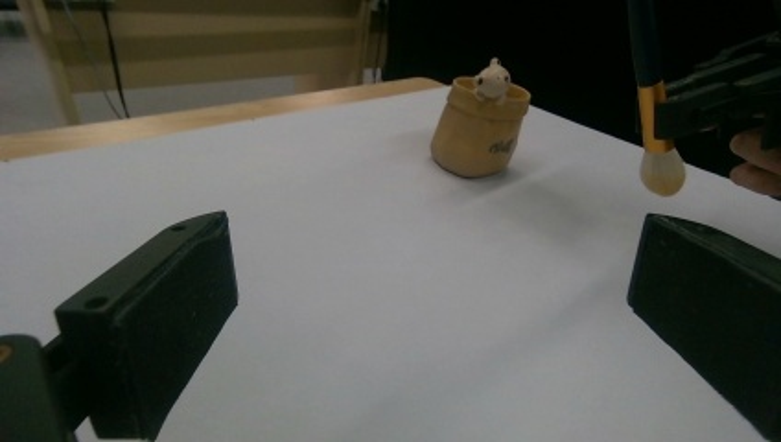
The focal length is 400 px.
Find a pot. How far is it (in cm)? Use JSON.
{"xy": [479, 135], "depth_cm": 35.7}
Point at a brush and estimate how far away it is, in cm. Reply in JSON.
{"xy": [651, 113], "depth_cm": 23.6}
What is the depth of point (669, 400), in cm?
20.9
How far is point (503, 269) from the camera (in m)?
0.278
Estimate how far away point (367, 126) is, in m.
0.451
